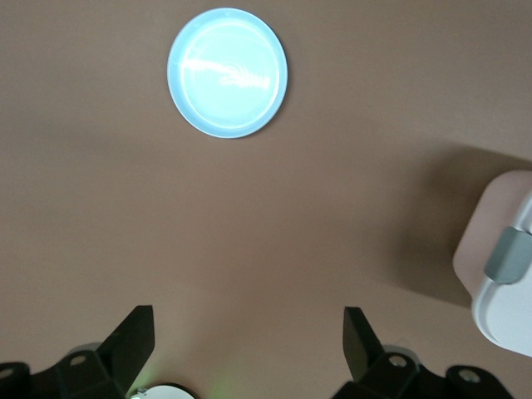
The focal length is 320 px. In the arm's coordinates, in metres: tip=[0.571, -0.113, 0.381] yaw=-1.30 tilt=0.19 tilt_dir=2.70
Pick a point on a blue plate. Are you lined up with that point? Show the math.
Blue plate: pixel (226, 71)
Going straight down, the gripper lands at: (291, 186)
Error right in the picture ≈ -0.101 m
Error up in the picture ≈ 0.183 m
Picture right, in the arm's axes = (cos(yaw), sin(yaw)) = (cos(-1.30), sin(-1.30)) = (0.267, -0.964)
Picture up, in the arm's axes = (-sin(yaw), cos(yaw)) = (0.964, 0.267)
Move = error right * picture right + error up * picture up = -0.101 * (0.267, -0.964) + 0.183 * (0.964, 0.267) = (0.149, 0.146) m
Target = tip + move = (0.571, -0.113) + (0.149, 0.146) = (0.720, 0.033) m
Length of the move = sqrt(0.149^2 + 0.146^2) = 0.209 m
Lined up (within 0.02 m)? 0.209 >= 0.02, so no
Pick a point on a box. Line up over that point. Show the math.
Box: pixel (499, 266)
Going straight down, the gripper lands at: (291, 186)
Error right in the picture ≈ 0.250 m
Error up in the picture ≈ -0.064 m
Picture right, in the arm's axes = (cos(yaw), sin(yaw)) = (cos(-1.30), sin(-1.30)) = (0.267, -0.964)
Picture up, in the arm's axes = (-sin(yaw), cos(yaw)) = (0.964, 0.267)
Move = error right * picture right + error up * picture up = 0.250 * (0.267, -0.964) + (-0.064) * (0.964, 0.267) = (0.005, -0.258) m
Target = tip + move = (0.571, -0.113) + (0.005, -0.258) = (0.576, -0.371) m
Length of the move = sqrt(0.005^2 + (-0.258)^2) = 0.258 m
Lined up already (within 0.02 m)? 0.258 >= 0.02, so no
